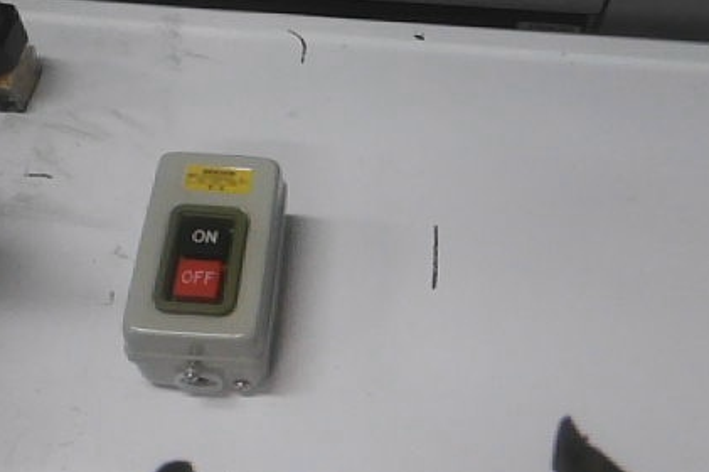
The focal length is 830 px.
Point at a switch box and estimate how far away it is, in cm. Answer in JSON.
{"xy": [199, 309], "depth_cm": 33.1}
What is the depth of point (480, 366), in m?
0.381
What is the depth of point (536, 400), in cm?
37.4
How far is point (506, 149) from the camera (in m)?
0.448
